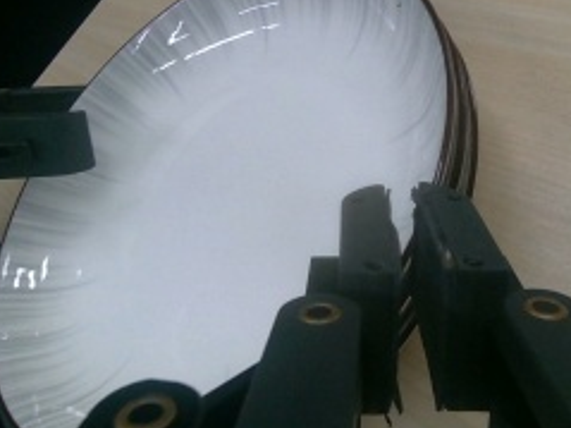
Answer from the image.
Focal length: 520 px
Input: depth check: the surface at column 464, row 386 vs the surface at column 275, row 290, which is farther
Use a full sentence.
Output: When the surface at column 464, row 386 and the surface at column 275, row 290 are compared by camera distance, the farther is the surface at column 275, row 290.
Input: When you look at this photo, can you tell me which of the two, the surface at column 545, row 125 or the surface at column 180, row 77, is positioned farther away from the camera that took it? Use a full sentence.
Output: Of the surface at column 545, row 125 and the surface at column 180, row 77, the camera is farther from the surface at column 180, row 77.
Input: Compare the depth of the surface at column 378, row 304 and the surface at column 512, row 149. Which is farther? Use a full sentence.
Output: Between the surface at column 378, row 304 and the surface at column 512, row 149, the more distant from the lens is the surface at column 512, row 149.
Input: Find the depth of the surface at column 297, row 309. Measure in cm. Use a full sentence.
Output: Relative to the camera, the surface at column 297, row 309 sits at a depth of 6.8 cm.
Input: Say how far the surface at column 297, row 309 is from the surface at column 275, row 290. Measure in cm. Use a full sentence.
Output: Taking depth into account, the surface at column 297, row 309 and the surface at column 275, row 290 are 10.9 cm apart.
